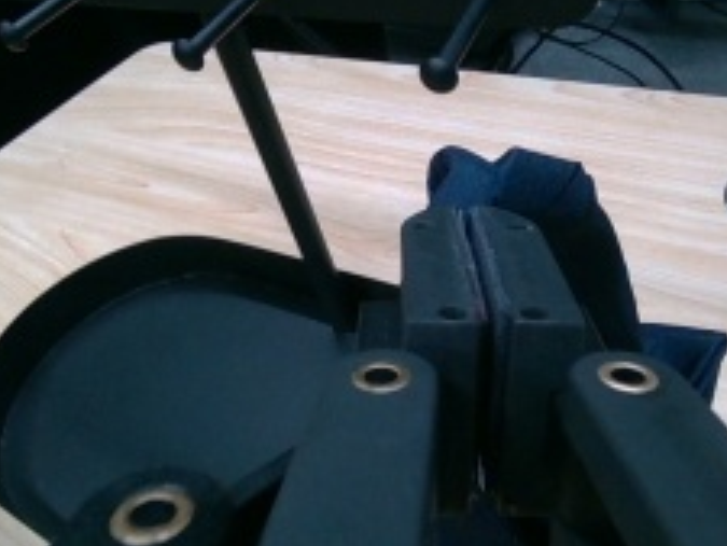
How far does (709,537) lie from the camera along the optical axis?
50 millimetres

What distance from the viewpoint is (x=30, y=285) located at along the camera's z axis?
0.433 meters

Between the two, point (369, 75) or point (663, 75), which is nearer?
point (369, 75)

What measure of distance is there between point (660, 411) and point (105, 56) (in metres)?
1.326

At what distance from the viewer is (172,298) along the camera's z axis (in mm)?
387

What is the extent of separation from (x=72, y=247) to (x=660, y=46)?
157.5cm

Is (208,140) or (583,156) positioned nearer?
(583,156)

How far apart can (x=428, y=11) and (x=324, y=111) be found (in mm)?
321

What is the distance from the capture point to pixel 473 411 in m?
0.081

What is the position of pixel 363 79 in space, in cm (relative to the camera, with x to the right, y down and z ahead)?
(0.1, -14.4, 51.7)

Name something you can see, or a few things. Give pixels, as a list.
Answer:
- cloth [537,195]

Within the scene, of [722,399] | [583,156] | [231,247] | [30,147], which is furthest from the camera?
[30,147]

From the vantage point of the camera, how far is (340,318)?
12.99 inches

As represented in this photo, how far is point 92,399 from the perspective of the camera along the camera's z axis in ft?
1.150

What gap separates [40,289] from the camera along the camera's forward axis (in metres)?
0.429

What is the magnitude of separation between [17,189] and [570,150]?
0.389 meters

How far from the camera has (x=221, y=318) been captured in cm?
36.7

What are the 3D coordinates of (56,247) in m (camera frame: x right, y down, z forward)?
(-0.194, -0.017, 0.456)
